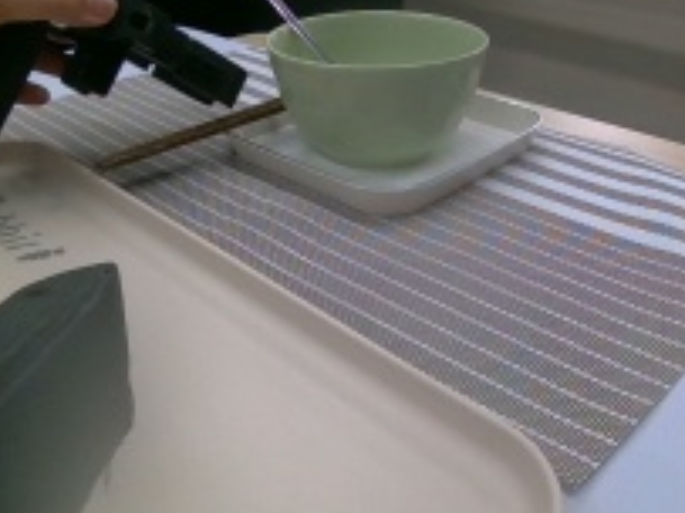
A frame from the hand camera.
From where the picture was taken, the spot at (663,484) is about 8.4 inches away.
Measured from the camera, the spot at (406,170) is 15.5 inches away.
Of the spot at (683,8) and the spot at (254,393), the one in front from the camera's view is the spot at (254,393).
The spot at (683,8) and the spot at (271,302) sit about 54.4 inches from each other.
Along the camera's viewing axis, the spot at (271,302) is 11.3 inches out.
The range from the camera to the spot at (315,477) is 8.6 inches.
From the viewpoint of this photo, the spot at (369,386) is 9.9 inches away.
